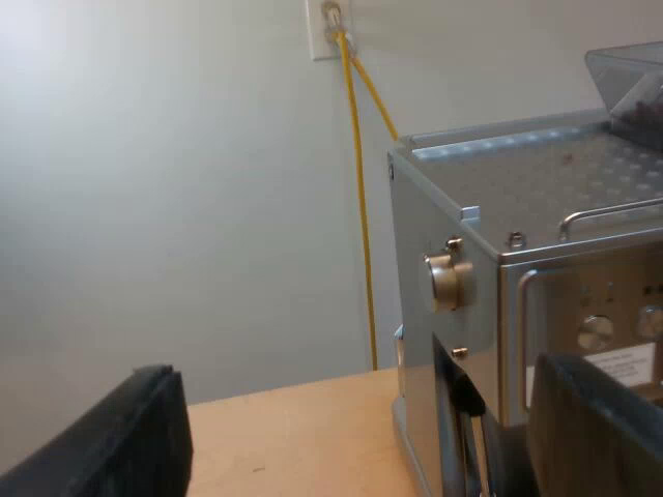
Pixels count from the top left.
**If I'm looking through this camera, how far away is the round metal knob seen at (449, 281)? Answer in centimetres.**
37.1

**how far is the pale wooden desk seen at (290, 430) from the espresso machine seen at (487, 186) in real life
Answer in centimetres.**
41.8

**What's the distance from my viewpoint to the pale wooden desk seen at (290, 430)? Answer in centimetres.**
70.5

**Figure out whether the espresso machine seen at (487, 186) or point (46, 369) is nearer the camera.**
espresso machine seen at (487, 186)

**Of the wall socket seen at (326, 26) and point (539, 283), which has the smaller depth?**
point (539, 283)

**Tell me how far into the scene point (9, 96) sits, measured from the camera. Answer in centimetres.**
107.8

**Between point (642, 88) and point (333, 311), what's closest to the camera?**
point (642, 88)

